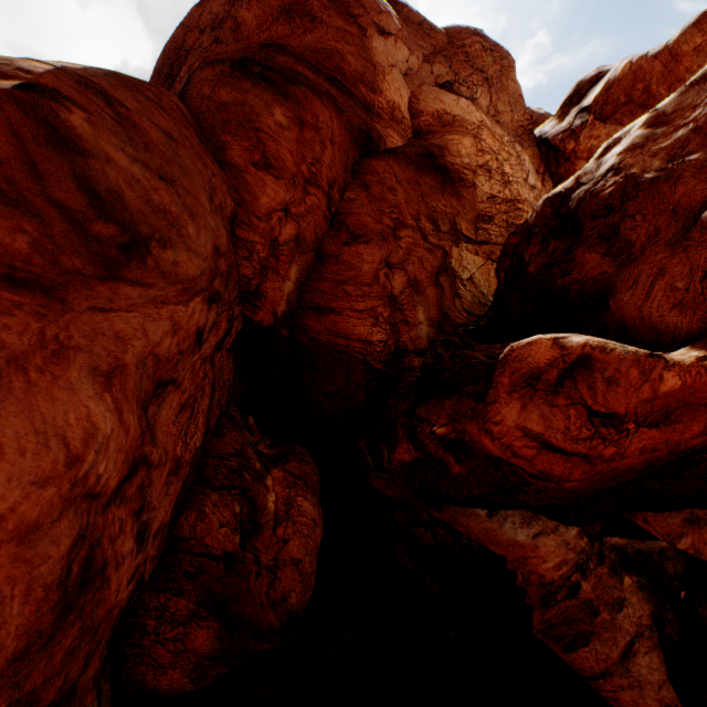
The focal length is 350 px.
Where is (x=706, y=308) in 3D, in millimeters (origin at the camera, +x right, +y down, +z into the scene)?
(6669, -845, 6680)

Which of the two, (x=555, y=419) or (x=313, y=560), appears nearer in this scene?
(x=555, y=419)

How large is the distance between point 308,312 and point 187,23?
21491 mm

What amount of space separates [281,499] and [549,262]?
12197mm

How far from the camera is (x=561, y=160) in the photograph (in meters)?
23.0

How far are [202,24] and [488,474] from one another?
93.5ft

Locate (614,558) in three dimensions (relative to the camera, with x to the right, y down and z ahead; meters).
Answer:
(10.36, 8.13, 14.02)

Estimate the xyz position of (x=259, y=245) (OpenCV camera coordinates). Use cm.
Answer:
(-366, -418, 1370)

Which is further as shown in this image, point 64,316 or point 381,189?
point 381,189

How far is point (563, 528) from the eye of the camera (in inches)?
501

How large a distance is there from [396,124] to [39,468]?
17914 mm

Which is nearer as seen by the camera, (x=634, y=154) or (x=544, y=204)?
(x=634, y=154)

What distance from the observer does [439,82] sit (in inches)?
810

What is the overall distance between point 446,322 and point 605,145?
828 cm

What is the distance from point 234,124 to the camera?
13.1m

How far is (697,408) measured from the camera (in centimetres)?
693

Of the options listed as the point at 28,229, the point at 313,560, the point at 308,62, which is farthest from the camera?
the point at 308,62

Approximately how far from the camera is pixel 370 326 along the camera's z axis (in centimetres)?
1488

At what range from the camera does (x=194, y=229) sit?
1009 cm

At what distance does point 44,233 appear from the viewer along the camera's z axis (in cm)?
734

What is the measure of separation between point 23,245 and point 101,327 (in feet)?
6.65

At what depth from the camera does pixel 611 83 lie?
1994cm

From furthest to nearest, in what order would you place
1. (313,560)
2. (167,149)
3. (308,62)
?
(308,62)
(313,560)
(167,149)
